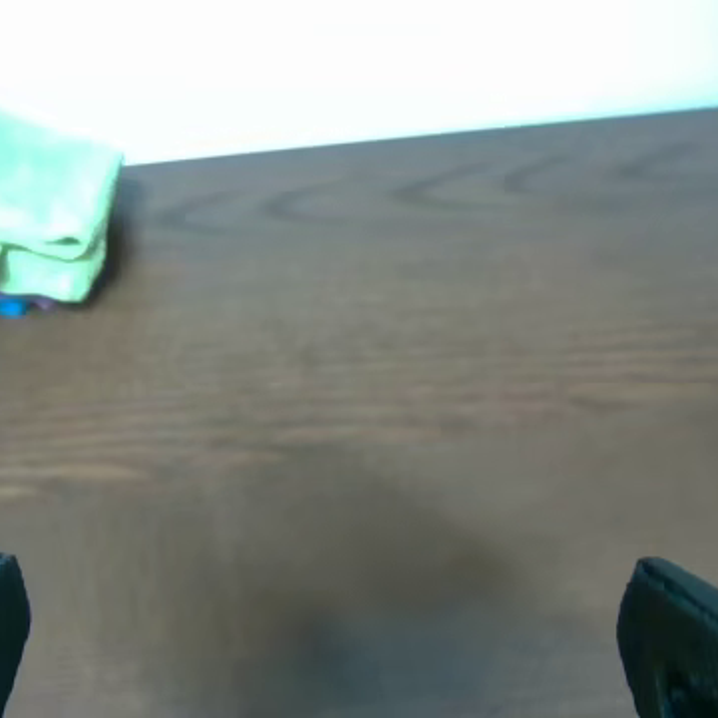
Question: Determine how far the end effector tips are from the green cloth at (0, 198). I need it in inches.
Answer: 15.6in.

